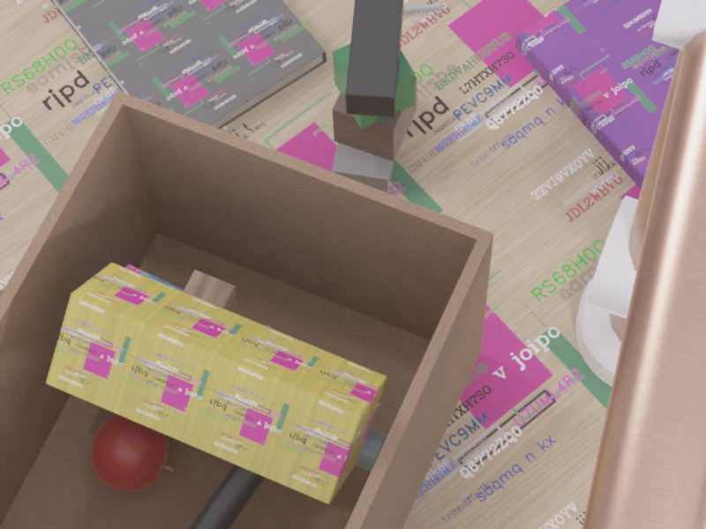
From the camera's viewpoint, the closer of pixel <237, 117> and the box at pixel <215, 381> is the box at pixel <215, 381>.
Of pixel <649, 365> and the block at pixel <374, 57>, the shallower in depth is pixel <649, 365>.
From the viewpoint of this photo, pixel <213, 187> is 141 centimetres away.
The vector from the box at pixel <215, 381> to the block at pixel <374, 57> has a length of 33 centimetres.
